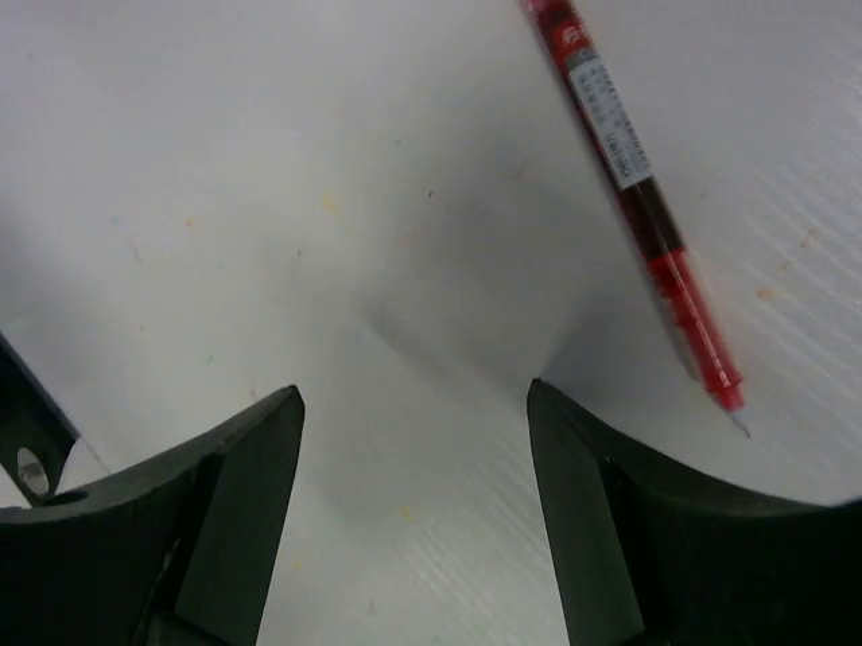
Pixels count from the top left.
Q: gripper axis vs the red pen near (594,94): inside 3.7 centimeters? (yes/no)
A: No
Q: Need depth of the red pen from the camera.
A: Looking through the camera, the red pen is about 12.8 centimeters away.
